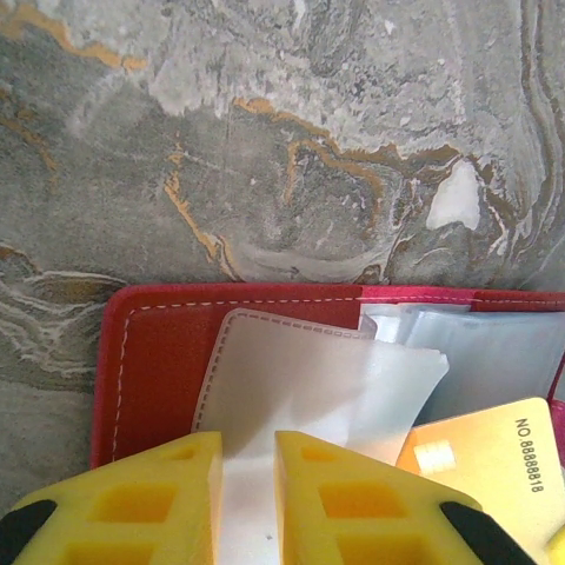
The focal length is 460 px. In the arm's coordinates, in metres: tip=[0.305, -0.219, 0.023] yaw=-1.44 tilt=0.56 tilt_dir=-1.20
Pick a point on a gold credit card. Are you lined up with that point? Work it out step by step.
Gold credit card: pixel (496, 453)
Going straight down, the gripper lands at: (241, 450)
Offset right in the image ≈ 0.055 m
Offset up in the image ≈ -0.008 m
Image right, in the arm's axes = (cos(yaw), sin(yaw)) = (cos(-1.44), sin(-1.44)) = (0.130, -0.991)
Image up, in the arm's axes = (-sin(yaw), cos(yaw)) = (0.991, 0.130)
Move = offset right × image right + offset up × image up = 0.055 × (0.130, -0.991) + (-0.008) × (0.991, 0.130) = (-0.001, -0.056) m
Target = tip + move = (0.305, -0.219) + (-0.001, -0.056) = (0.304, -0.275) m
Length of the move = √((-0.001)² + (-0.056)²) = 0.056 m
Lined up (within 0.02 m)? 0.056 ≥ 0.02, so no
